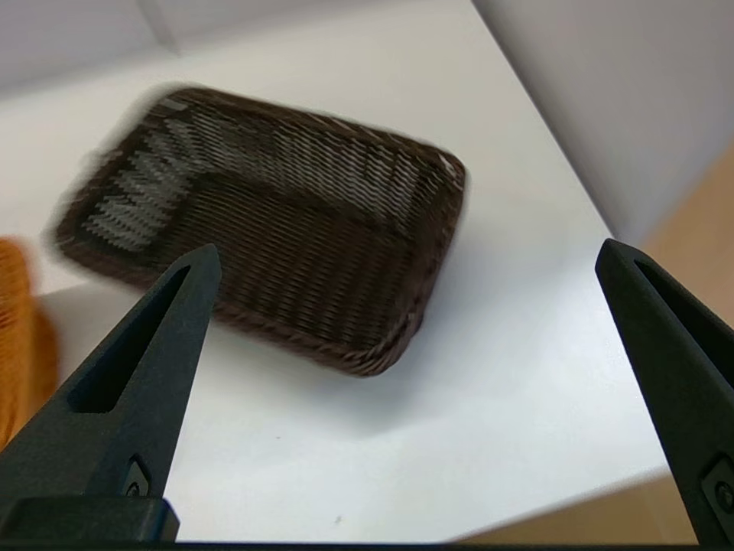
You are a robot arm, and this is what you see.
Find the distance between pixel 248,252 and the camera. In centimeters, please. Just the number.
45.9
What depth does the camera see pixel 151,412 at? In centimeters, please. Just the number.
8.3
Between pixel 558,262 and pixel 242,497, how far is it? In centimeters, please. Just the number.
33.4
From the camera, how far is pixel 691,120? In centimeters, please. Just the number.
35.6
